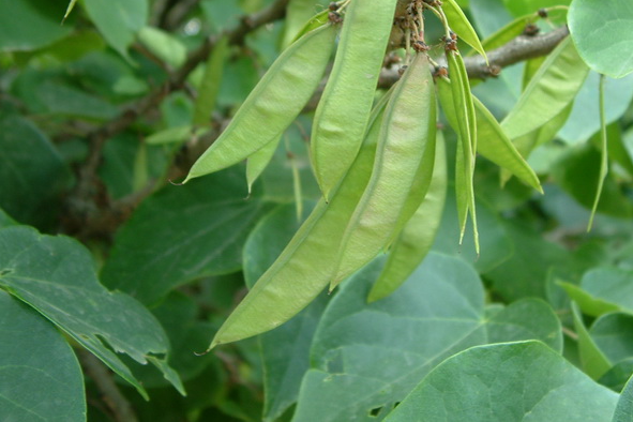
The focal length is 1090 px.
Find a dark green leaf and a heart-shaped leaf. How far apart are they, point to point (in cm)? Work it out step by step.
Dark green leaf: pixel (507, 389), depth ~ 33.4 cm
Heart-shaped leaf: pixel (631, 21), depth ~ 35.9 cm
Difference across the image ~ 12.3 cm
Depth difference = 35.9 - 33.4 = 2.5 cm
Distance = sqrt(difference across the image**2 + depth difference**2) = sqrt(12.3**2 + 2.5**2) = 12.6 cm
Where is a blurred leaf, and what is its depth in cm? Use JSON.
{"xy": [78, 300], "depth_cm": 36.9}
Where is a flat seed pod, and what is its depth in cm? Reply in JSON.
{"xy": [356, 71], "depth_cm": 30.7}
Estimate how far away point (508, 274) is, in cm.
53.9
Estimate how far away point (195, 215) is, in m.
0.474
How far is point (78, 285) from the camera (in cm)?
37.8
